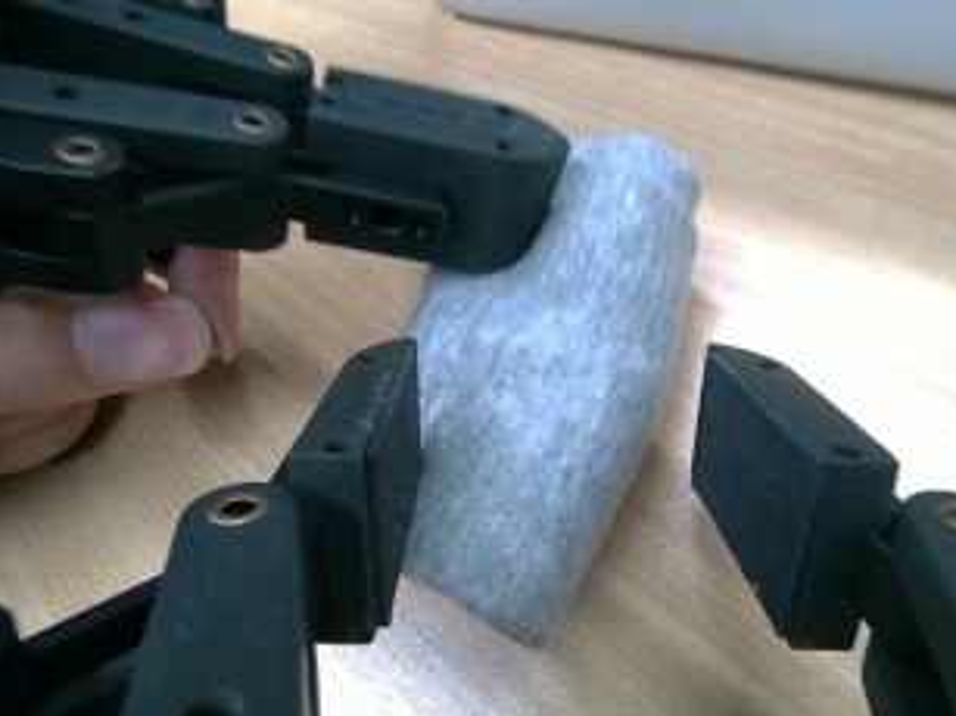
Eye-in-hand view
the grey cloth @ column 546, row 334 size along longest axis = 0.08m.
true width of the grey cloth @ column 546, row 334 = 0.04m.
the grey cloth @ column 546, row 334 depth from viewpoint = 0.11m.
